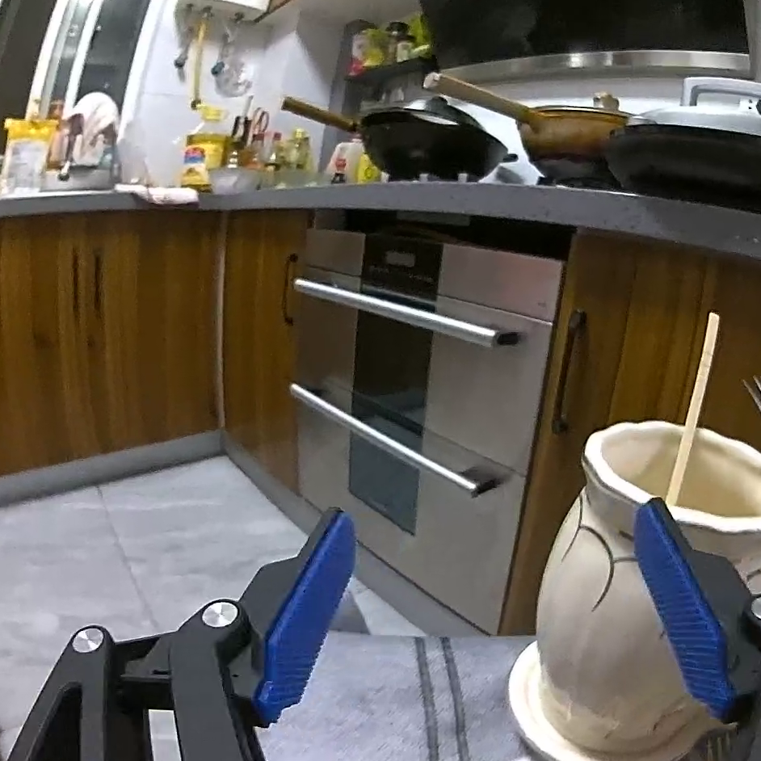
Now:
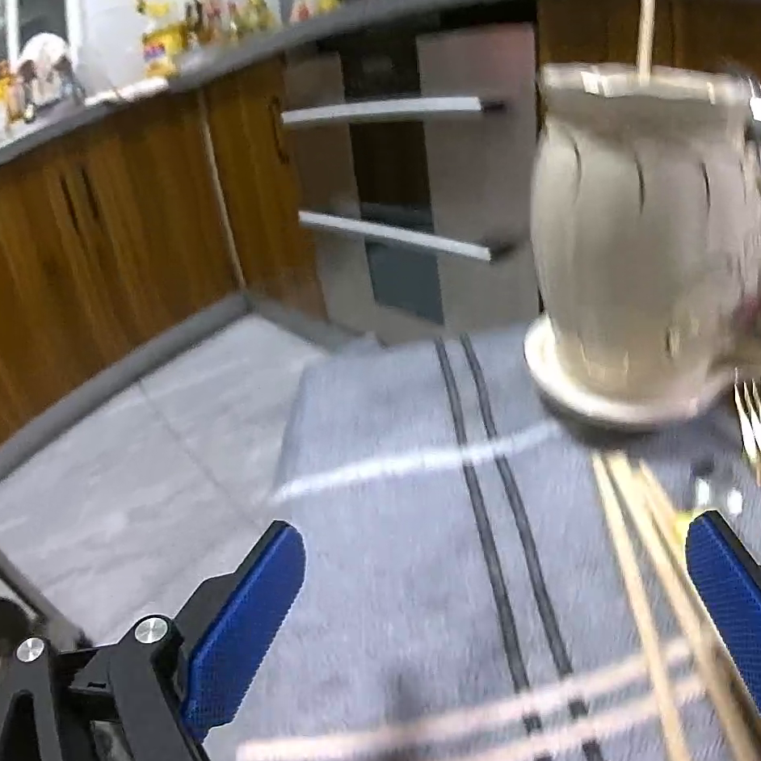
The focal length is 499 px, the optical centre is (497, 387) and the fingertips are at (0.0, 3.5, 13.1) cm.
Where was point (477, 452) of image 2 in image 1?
out of view
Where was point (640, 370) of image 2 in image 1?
[619, 738]
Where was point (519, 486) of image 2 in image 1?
out of view
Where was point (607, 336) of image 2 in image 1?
[596, 713]
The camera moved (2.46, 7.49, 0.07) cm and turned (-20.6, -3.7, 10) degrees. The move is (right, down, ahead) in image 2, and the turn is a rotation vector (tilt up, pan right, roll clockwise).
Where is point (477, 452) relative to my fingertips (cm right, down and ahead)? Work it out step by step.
Match in image 1: out of view, so can't triangulate
Depth by eye ≈ 21.9 cm
Right of the camera = (x - centre x) * depth / focal length = (477 - 497) * 21.9 / 499 = -0.9 cm
Down from the camera = (y - centre y) * depth / focal length = (452 - 387) * 21.9 / 499 = 2.9 cm
From the fingertips = (right, down, depth) - fingertips = (-0.9, 2.9, 21.9) - (0.0, 3.5, 13.1) = (-0.9, -0.6, 8.8) cm
Between the fingers? no
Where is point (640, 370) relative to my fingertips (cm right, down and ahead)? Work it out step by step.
Match in image 1: (619, 738)
Lens distortion: too large to triangulate
Depth by eye ≈ 20.1 cm
Right of the camera = (x - centre x) * depth / focal length = (640 - 497) * 20.1 / 499 = 5.8 cm
Down from the camera = (y - centre y) * depth / focal length = (370 - 387) * 20.1 / 499 = -0.7 cm
From the fingertips = (right, down, depth) - fingertips = (5.8, -0.7, 20.1) - (0.0, 3.5, 13.1) = (5.8, -4.2, 7.0) cm
Between the fingers? no
